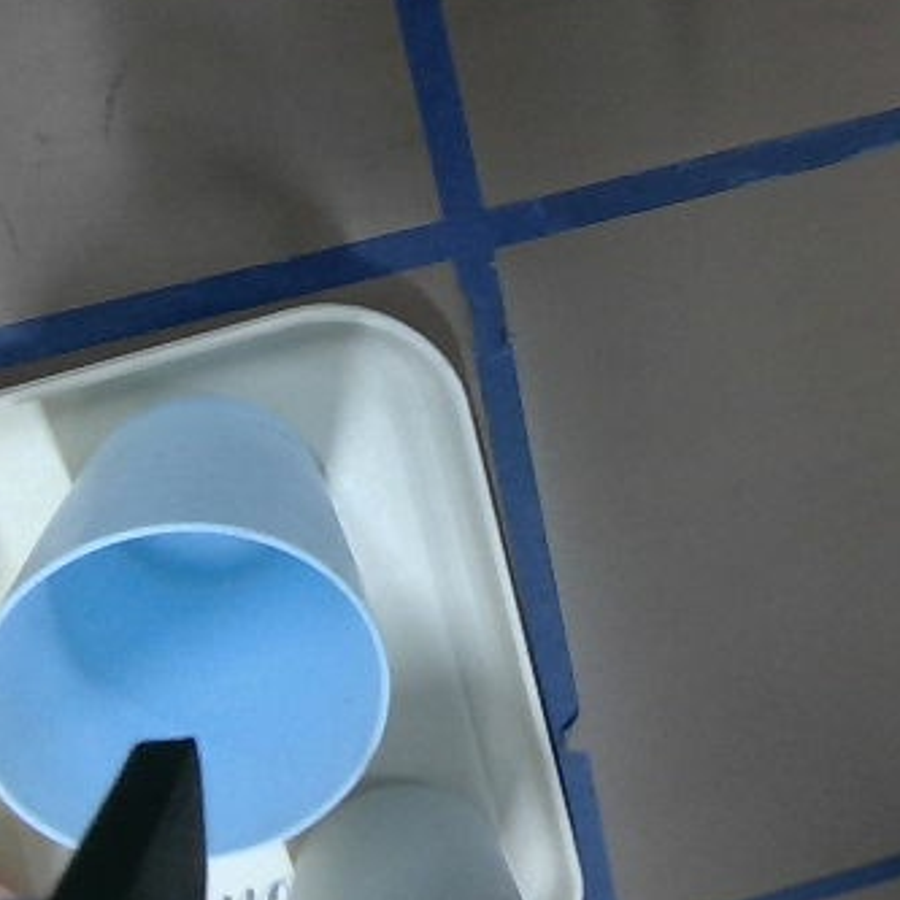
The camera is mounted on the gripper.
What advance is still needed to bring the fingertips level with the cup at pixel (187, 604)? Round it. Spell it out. Fourteen centimetres
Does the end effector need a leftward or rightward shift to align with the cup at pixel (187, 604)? Left
